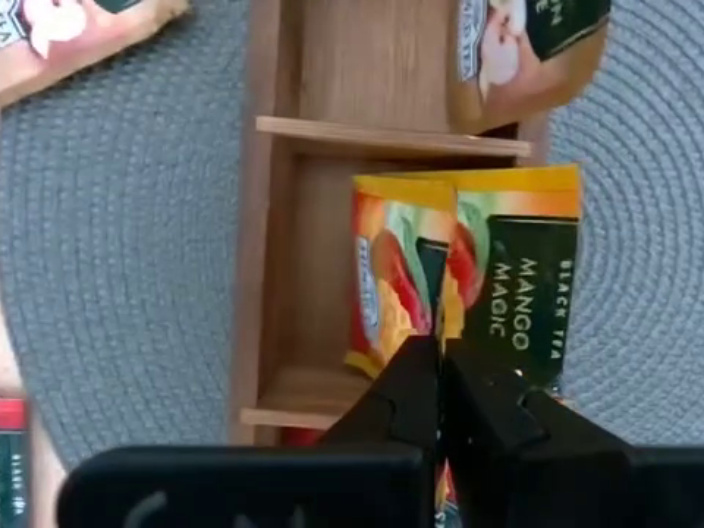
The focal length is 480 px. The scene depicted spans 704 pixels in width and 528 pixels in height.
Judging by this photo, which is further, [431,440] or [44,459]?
[44,459]

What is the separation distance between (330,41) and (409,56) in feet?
0.090

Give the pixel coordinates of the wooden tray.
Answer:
[270, 264]

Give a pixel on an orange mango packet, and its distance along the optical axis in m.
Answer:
(468, 272), 0.122 m

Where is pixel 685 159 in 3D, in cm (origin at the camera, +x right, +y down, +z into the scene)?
(12.0, -3.8, 16.4)

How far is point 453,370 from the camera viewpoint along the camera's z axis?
0.284 ft

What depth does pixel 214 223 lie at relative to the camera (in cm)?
17.5

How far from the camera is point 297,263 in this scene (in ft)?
0.551

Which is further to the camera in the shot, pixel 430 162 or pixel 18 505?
pixel 18 505

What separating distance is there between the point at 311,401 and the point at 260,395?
0.015 meters

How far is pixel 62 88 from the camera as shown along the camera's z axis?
0.174m

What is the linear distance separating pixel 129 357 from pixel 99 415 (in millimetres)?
25

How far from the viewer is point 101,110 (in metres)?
0.174

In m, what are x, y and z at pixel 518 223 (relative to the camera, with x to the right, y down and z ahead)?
(0.040, -0.010, 0.114)

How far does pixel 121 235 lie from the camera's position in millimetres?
177

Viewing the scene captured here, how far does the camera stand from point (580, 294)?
171 mm

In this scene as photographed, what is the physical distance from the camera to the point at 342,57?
0.543 ft

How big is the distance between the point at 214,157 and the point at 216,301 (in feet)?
0.167

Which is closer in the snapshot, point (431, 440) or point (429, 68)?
point (431, 440)
